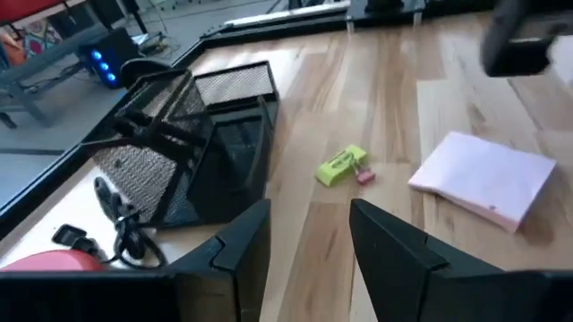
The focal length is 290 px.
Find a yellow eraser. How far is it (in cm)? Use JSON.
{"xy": [335, 168], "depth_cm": 26.1}
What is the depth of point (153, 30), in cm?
408.6
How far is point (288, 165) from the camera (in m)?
0.288
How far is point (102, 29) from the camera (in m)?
3.210
